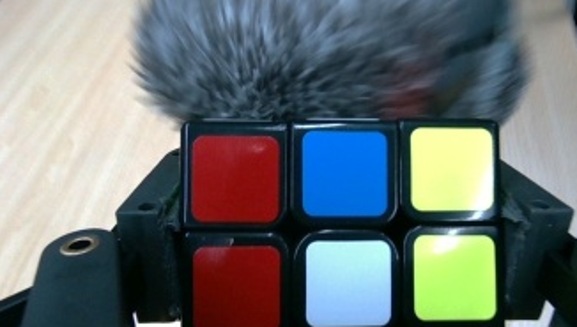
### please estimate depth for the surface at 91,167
~280mm

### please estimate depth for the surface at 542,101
~221mm

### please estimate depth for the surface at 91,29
~398mm

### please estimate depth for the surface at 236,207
~76mm

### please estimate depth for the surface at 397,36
~77mm

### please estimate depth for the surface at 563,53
~237mm

